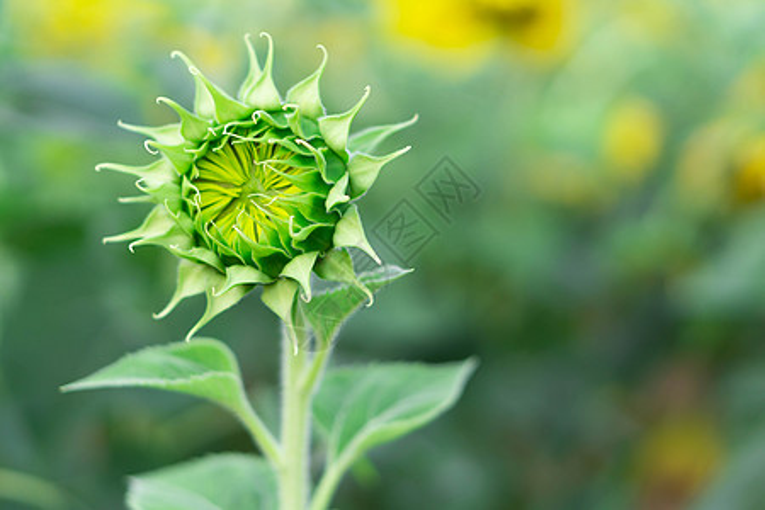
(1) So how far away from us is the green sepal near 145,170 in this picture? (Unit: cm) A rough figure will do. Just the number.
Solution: 40
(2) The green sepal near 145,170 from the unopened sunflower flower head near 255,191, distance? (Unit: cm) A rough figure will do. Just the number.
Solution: 3
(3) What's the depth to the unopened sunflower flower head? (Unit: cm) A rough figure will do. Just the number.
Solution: 40
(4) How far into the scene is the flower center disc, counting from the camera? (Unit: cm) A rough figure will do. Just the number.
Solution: 40
